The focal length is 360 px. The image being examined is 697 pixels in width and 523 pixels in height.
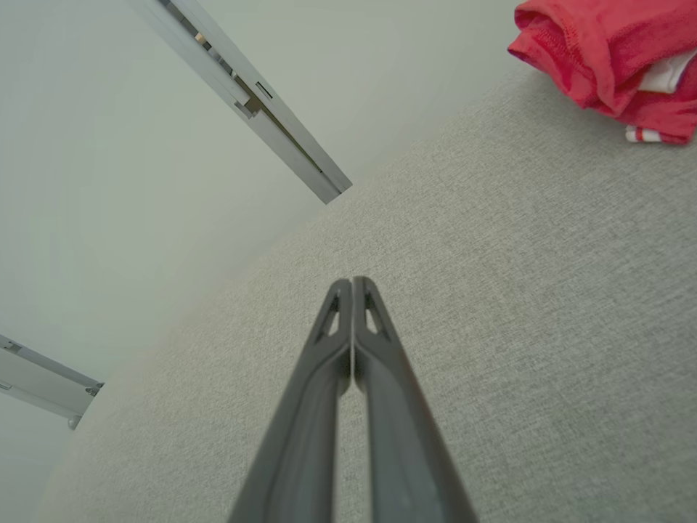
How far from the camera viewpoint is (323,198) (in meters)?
0.768

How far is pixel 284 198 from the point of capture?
76.1 centimetres

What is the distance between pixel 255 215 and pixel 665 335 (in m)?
0.726

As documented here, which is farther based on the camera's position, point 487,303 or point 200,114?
point 200,114

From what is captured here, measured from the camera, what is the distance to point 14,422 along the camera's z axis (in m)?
1.018

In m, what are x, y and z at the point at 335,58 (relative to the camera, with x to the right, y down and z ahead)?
(-0.021, -0.342, 0.604)

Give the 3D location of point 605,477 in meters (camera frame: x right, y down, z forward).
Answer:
(0.092, 0.078, 0.128)

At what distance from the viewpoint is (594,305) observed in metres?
0.163

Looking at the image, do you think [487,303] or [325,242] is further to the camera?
[325,242]

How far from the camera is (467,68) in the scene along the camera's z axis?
62.2cm

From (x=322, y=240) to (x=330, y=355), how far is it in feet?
0.962

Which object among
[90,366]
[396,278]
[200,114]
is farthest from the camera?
[90,366]

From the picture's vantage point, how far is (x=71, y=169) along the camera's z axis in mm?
687

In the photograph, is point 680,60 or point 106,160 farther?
point 106,160

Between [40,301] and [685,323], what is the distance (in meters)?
1.192

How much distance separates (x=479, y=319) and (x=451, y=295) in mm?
26

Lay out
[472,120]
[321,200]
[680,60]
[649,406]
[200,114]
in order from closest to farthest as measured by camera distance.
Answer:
1. [649,406]
2. [680,60]
3. [472,120]
4. [200,114]
5. [321,200]

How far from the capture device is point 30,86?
591 millimetres

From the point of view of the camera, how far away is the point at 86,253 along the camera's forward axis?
0.811 metres

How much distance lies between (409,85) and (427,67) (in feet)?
0.128

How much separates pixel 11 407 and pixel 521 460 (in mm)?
1456

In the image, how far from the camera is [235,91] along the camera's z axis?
24.78 inches

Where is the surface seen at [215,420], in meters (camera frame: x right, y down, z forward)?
(-0.106, 0.128, 0.287)
